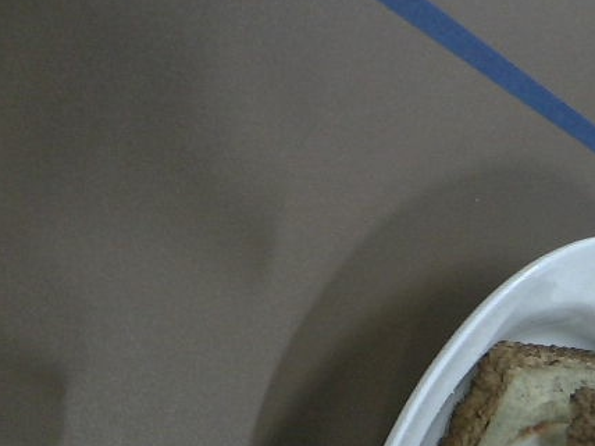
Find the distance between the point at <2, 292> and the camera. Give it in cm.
approx. 15.4 cm
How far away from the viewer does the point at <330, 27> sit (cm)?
approx. 18.9 cm
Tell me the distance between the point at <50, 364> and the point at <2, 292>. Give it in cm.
approx. 2.2 cm
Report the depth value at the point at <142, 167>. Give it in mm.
approx. 166 mm
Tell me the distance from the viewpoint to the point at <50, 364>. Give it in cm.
approx. 16.3 cm
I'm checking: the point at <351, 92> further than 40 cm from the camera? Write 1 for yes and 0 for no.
0
